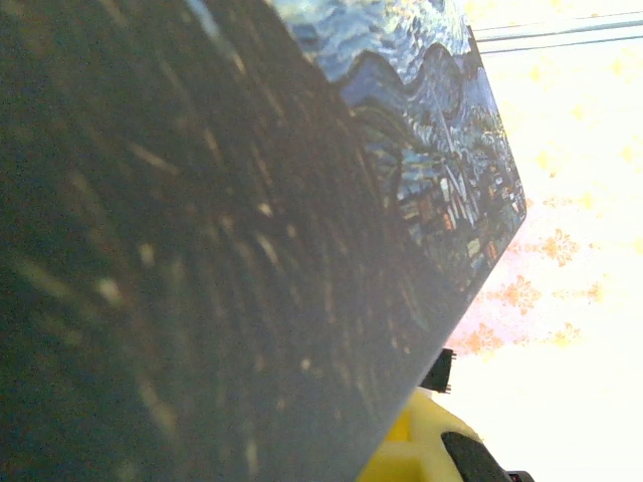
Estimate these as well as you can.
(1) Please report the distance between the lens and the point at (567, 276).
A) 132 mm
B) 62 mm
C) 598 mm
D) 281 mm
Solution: C
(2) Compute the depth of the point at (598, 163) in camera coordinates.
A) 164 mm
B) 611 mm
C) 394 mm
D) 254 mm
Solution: B
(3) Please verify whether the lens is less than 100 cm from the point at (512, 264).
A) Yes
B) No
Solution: A
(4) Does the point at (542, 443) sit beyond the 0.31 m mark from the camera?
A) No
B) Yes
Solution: B
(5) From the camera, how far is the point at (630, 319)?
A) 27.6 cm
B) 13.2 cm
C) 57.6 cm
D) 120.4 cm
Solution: C
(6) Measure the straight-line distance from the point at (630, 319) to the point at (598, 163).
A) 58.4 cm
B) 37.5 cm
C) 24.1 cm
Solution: C
